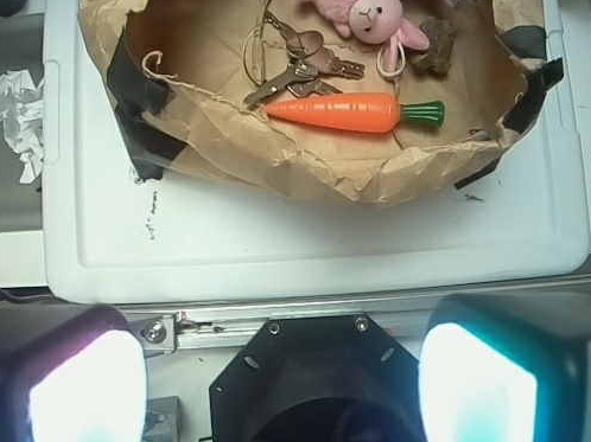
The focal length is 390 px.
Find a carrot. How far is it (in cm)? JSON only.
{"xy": [340, 115], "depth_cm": 28.0}
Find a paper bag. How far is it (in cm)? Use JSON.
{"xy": [204, 129], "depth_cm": 18.0}
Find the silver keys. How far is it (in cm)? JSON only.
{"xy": [298, 72], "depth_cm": 29.6}
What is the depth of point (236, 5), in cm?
30.3
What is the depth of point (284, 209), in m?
0.29
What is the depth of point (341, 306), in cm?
28.4
